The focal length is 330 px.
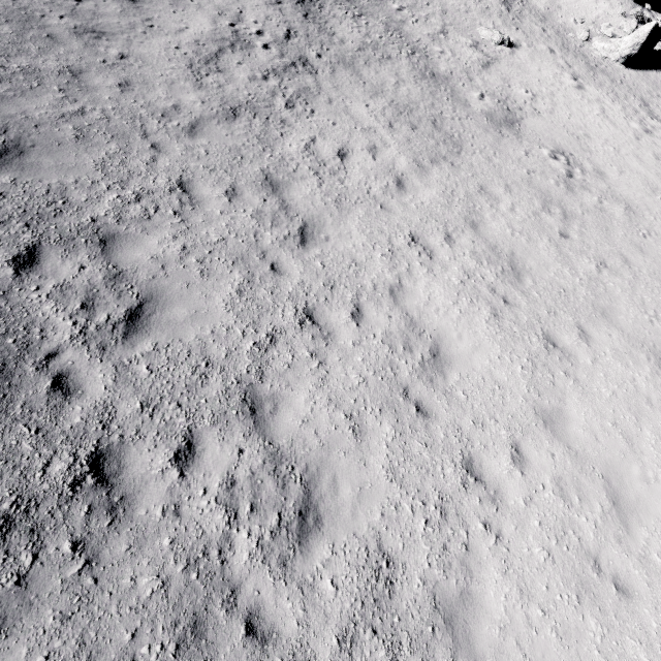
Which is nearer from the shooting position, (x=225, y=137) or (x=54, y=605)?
(x=54, y=605)

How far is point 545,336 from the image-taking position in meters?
8.09

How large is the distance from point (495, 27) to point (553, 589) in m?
29.1

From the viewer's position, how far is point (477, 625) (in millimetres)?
4781

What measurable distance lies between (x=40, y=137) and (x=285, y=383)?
696 cm

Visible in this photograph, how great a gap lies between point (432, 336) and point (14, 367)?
7231 millimetres

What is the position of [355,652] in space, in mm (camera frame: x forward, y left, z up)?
(4238, -324, -4126)

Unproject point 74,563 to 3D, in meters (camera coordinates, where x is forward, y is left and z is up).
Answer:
(3.79, 2.93, -2.67)

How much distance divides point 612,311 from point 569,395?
350 centimetres

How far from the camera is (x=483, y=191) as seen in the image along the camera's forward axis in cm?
1100

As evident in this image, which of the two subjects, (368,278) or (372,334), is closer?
(372,334)

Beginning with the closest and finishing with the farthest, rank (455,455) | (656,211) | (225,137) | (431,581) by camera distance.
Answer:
(431,581) → (455,455) → (225,137) → (656,211)

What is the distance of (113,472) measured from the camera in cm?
437

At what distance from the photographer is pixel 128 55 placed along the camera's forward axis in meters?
8.98

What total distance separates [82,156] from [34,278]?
314 cm

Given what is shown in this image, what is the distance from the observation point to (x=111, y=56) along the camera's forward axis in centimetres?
867

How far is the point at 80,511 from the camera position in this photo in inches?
159

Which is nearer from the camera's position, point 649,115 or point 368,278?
point 368,278

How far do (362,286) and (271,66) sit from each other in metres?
9.61

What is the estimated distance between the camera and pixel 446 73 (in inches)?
621

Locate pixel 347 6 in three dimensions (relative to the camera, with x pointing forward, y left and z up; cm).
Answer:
(1686, -87, 1652)

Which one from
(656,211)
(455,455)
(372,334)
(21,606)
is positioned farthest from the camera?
(656,211)

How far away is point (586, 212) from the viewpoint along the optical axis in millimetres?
11469
